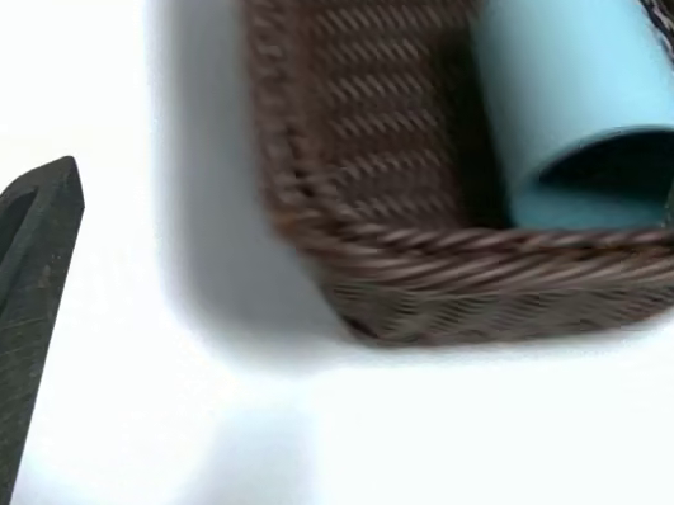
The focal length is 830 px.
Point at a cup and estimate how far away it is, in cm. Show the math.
Location: (578, 80)
Edge pixels: (494, 146), (666, 50)
Size in the image = sqrt((666 - 494)^2 + (146 - 50)^2) = 197 px
Real size: about 7.6 cm
Depth = focal length * real size / size in the image = 830 * 7.6 / 197 = 32.0 cm
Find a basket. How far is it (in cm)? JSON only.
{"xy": [361, 55], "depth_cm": 39.7}
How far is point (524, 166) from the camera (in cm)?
31.8
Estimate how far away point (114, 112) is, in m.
0.359
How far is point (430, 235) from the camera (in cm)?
21.7
